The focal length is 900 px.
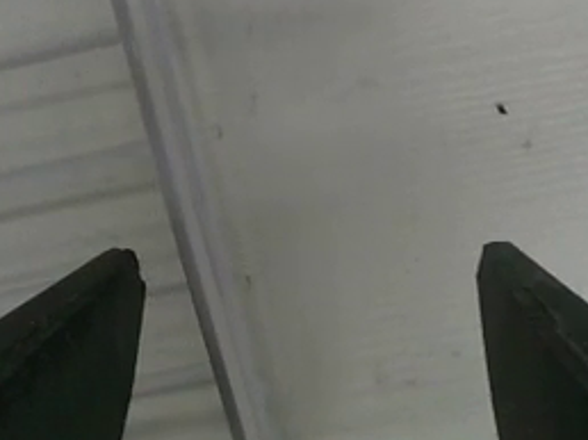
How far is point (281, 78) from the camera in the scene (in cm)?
24.0

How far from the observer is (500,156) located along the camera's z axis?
24.3cm

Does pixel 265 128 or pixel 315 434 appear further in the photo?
pixel 315 434

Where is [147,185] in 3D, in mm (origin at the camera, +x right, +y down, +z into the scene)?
(-40, -10, 250)

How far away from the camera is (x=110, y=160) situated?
0.249 meters

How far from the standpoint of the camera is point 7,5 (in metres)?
0.238

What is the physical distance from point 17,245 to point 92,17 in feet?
0.222

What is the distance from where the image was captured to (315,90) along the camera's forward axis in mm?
240

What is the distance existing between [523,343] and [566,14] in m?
0.146

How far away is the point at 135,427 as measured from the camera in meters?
0.272

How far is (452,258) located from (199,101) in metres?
0.082

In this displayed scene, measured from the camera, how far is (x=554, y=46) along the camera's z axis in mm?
234

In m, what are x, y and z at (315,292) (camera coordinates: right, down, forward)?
(0.006, 0.020, 0.257)

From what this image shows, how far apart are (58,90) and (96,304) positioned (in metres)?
0.136

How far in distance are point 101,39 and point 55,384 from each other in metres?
0.152

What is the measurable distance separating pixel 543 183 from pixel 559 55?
0.035 m

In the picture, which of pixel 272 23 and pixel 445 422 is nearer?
pixel 272 23

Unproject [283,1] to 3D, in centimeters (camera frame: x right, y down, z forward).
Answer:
(-0.3, -5.8, 23.4)

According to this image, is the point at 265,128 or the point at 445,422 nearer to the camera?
the point at 265,128

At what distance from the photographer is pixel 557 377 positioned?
0.308 ft

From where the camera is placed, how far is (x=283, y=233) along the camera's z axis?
252mm
